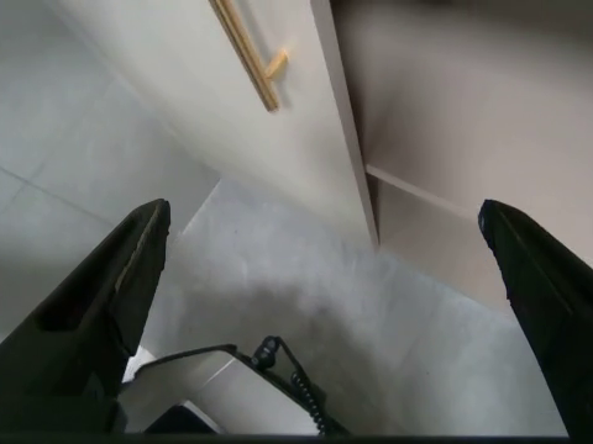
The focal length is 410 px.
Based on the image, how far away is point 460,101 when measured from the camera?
43.2 centimetres

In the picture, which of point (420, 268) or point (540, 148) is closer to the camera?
point (540, 148)

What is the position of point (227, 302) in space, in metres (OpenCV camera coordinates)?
(-0.139, 0.165, 0.822)

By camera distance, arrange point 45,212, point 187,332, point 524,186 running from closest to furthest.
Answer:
point 524,186 < point 45,212 < point 187,332

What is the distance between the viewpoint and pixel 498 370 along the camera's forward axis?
0.651 m

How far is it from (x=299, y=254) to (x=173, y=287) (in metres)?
0.285

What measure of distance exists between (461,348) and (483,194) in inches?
14.76

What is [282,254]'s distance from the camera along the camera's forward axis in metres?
0.817

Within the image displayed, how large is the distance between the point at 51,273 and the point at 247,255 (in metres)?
0.351

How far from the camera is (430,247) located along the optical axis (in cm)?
65.2

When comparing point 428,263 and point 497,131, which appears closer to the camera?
point 497,131

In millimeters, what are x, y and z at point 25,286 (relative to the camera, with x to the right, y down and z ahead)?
(-426, 102, 630)

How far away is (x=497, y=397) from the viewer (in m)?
0.641

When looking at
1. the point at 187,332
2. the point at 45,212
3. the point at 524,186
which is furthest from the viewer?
the point at 187,332

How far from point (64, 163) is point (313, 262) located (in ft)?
1.496

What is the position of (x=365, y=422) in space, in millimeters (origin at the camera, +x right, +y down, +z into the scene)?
(118, 346, 690)

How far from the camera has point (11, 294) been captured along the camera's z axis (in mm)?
616

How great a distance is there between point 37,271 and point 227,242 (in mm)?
349

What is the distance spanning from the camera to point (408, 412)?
0.673 meters

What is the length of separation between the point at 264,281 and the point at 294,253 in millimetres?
83

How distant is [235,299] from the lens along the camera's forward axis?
81.9 cm

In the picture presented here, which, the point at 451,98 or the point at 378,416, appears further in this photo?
the point at 378,416

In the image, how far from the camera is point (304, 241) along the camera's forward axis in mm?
809
